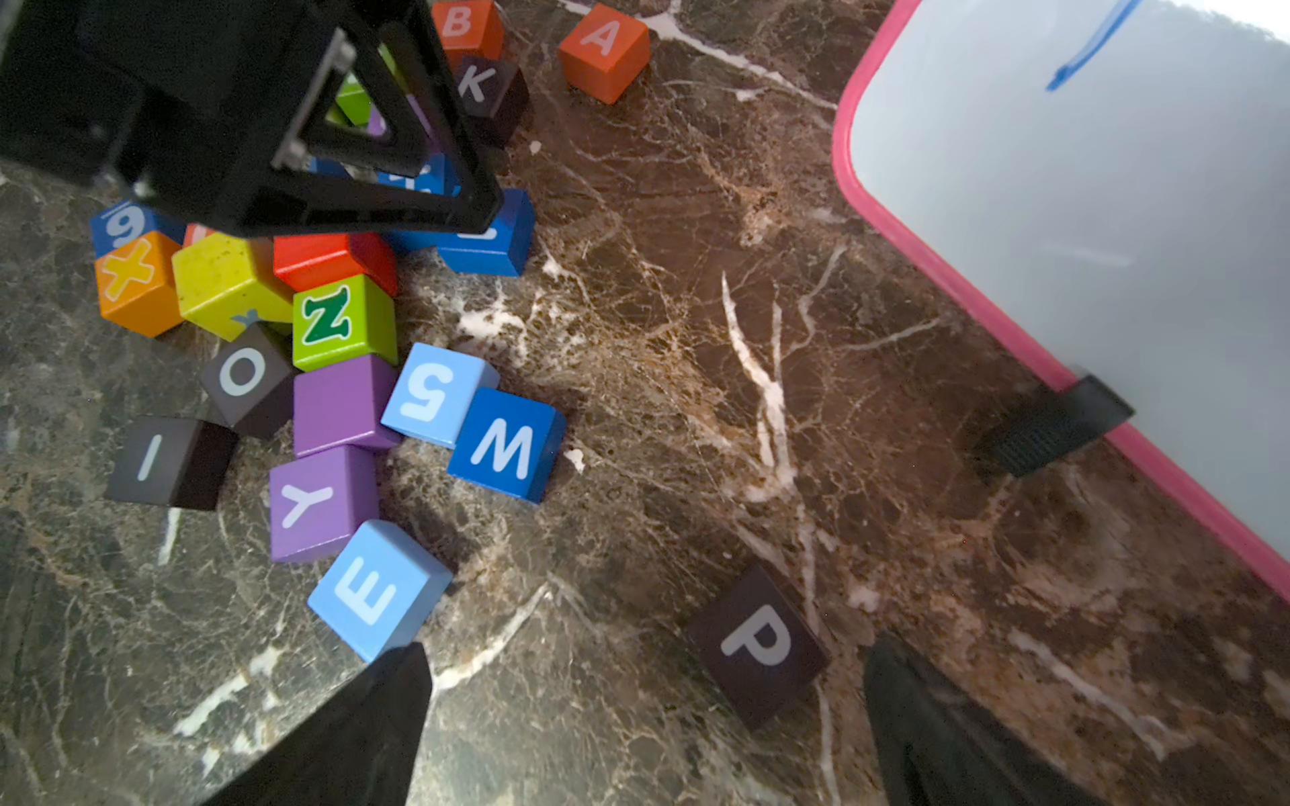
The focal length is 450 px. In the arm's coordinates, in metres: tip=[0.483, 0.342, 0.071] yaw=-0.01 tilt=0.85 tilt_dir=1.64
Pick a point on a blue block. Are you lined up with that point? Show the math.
Blue block: pixel (378, 592)
Where the gripper would land if lowered straight down: (654, 651)
Gap right in the image ≈ -0.084 m
Gap up in the image ≈ 0.016 m
Image right, in the arm's axes = (cos(yaw), sin(yaw)) = (cos(-0.01), sin(-0.01)) = (1.000, -0.010)
Image up, in the arm's axes = (-sin(yaw), cos(yaw)) = (0.010, 1.000)
Move = gap right × image right + gap up × image up = -0.084 × (1.000, -0.010) + 0.016 × (0.010, 1.000) = (-0.084, 0.017) m
New position = tip + move = (0.483, 0.342) + (-0.084, 0.017) = (0.399, 0.359) m
Length of the move = √((-0.084)² + 0.017²) = 0.086 m
Lined up (within 0.02 m)? 0.086 ≥ 0.02, so no
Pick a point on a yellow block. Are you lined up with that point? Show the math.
Yellow block: pixel (230, 289)
Where the gripper would land if lowered straight down: (654, 651)
Gap right in the image ≈ -0.150 m
Gap up in the image ≈ 0.111 m
Image right, in the arm's axes = (cos(yaw), sin(yaw)) = (cos(-0.01), sin(-0.01)) = (1.000, -0.010)
Image up, in the arm's axes = (-sin(yaw), cos(yaw)) = (0.010, 1.000)
Move = gap right × image right + gap up × image up = -0.150 × (1.000, -0.010) + 0.111 × (0.010, 1.000) = (-0.149, 0.113) m
New position = tip + move = (0.483, 0.342) + (-0.149, 0.113) = (0.334, 0.455) m
Length of the move = √((-0.149)² + 0.113²) = 0.187 m
Lined up (within 0.02 m)? 0.187 ≥ 0.02, so no
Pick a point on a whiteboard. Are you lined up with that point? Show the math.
Whiteboard: pixel (1090, 205)
Where the gripper would land if lowered straight down: (654, 651)
Gap right in the image ≈ 0.112 m
Gap up in the image ≈ 0.099 m
Image right, in the arm's axes = (cos(yaw), sin(yaw)) = (cos(-0.01), sin(-0.01)) = (1.000, -0.010)
Image up, in the arm's axes = (-sin(yaw), cos(yaw)) = (0.010, 1.000)
Move = gap right × image right + gap up × image up = 0.112 × (1.000, -0.010) + 0.099 × (0.010, 1.000) = (0.113, 0.098) m
New position = tip + move = (0.483, 0.342) + (0.113, 0.098) = (0.596, 0.440) m
Length of the move = √(0.113² + 0.098²) = 0.150 m
Lined up (within 0.02 m)? 0.150 ≥ 0.02, so no
